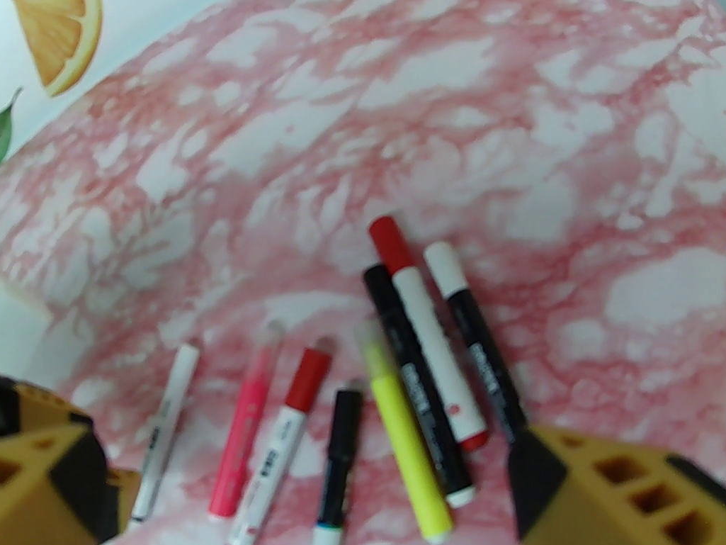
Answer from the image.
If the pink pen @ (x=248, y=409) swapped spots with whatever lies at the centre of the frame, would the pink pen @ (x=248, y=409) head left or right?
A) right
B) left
A) right

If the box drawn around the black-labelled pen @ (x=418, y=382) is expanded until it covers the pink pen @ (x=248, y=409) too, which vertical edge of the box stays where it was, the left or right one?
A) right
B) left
A) right

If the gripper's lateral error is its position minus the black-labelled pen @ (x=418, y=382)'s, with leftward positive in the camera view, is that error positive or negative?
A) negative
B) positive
B) positive

